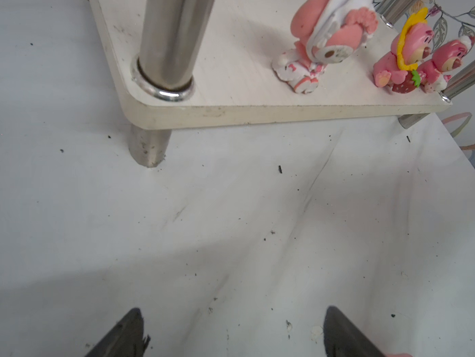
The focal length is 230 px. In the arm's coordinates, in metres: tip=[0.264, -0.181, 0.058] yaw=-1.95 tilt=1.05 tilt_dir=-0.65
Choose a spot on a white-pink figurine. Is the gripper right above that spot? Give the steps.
White-pink figurine: pixel (334, 23)
Where the gripper would land: (195, 326)
Gap right in the picture ≈ 0.031 m
Gap up in the picture ≈ 0.130 m
Picture right, in the arm's axes = (cos(yaw), sin(yaw)) = (cos(-1.95), sin(-1.95)) = (-0.370, -0.929)
Picture up, in the arm's axes = (-sin(yaw), cos(yaw)) = (0.929, -0.370)
Move = gap right × picture right + gap up × picture up = 0.031 × (-0.370, -0.929) + 0.130 × (0.929, -0.370) = (0.109, -0.077) m
Target = tip + move = (0.264, -0.181) + (0.109, -0.077) = (0.373, -0.258) m
Length of the move = √(0.109² + (-0.077)²) = 0.133 m
Lined up (within 0.02 m)? 0.133 ≥ 0.02, so no
